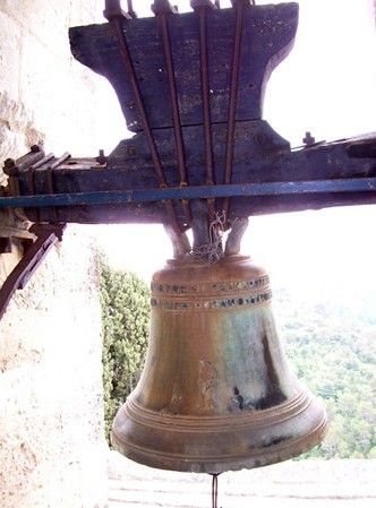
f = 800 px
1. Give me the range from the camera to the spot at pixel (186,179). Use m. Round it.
Its depth is about 2.5 m.
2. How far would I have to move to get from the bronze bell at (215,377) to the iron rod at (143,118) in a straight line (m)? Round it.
They're about 0.9 m apart.
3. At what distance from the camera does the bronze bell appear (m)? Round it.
The depth is 2.6 m.
